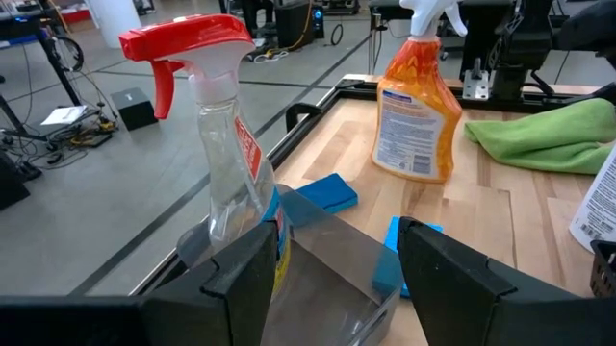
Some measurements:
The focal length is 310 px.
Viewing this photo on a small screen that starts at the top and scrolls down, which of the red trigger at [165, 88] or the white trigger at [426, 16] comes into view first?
The white trigger
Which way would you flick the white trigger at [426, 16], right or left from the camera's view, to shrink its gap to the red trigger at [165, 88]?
Left
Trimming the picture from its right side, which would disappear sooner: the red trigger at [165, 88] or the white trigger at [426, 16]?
The white trigger
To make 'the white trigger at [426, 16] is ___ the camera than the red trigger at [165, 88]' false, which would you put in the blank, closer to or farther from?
Closer to
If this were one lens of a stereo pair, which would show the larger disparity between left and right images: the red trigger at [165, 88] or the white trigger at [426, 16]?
The red trigger
